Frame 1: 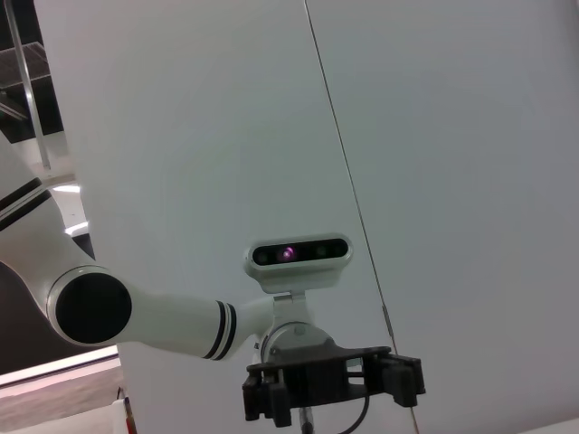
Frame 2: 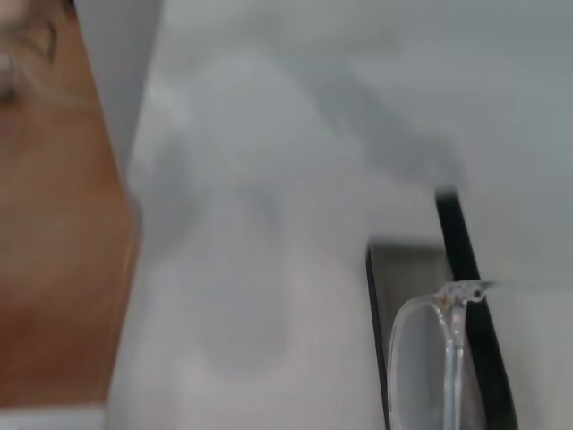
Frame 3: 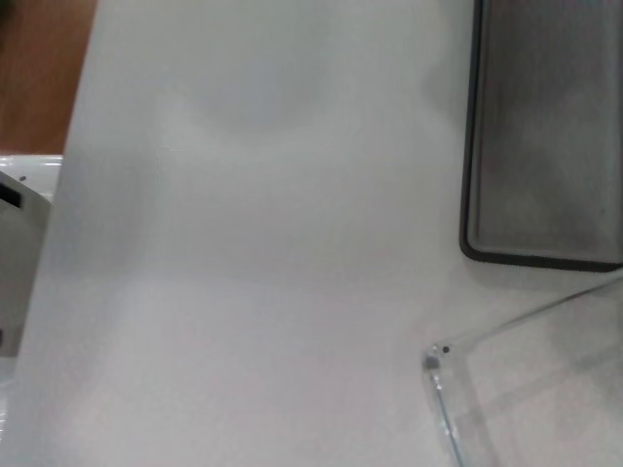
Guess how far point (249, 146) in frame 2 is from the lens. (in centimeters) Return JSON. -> {"result_cm": 52.6}
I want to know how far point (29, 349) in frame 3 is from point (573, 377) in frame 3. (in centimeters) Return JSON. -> {"result_cm": 24.3}
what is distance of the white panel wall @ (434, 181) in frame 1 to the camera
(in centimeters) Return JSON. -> {"result_cm": 77.5}
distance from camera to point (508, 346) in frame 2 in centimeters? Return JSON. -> {"result_cm": 42.2}
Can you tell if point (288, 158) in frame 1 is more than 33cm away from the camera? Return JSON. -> {"result": true}
